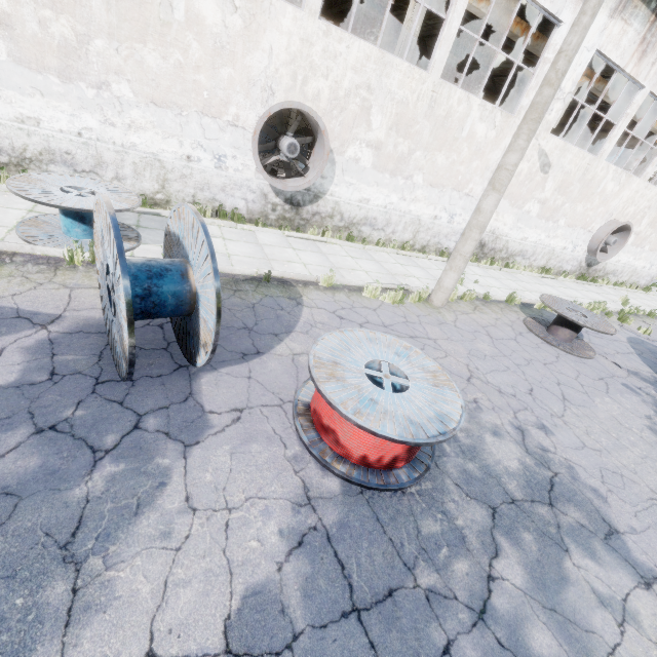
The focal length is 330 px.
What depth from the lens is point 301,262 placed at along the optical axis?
9.04 metres

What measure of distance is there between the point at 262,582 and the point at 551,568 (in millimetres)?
3188

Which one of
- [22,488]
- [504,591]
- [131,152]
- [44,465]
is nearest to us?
[22,488]

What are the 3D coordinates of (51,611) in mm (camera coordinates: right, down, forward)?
(-1929, 1972, 2291)

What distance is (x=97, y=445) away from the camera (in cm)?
333

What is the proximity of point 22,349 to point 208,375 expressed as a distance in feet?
7.22

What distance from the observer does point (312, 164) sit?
10156mm

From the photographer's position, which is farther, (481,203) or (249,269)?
(481,203)

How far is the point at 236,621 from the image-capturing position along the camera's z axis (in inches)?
99.3

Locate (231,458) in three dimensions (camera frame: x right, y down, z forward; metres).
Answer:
(-1.07, 1.43, 3.63)

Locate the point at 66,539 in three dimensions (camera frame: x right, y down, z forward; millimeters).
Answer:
(-2107, 1695, 2639)

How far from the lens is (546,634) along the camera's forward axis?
10.0ft

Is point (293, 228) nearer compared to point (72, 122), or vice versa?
point (72, 122)

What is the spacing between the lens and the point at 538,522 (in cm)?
409

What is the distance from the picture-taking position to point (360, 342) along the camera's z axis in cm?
473

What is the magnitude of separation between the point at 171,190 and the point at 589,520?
37.0ft

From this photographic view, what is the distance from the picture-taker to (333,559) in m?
3.07

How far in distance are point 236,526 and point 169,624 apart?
0.80 meters

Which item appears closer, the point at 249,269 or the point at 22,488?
the point at 22,488

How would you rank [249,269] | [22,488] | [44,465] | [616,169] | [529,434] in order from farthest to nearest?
[616,169] > [249,269] > [529,434] > [44,465] > [22,488]

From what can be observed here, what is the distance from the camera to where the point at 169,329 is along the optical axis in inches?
202

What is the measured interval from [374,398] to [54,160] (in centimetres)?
966

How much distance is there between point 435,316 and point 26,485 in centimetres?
805
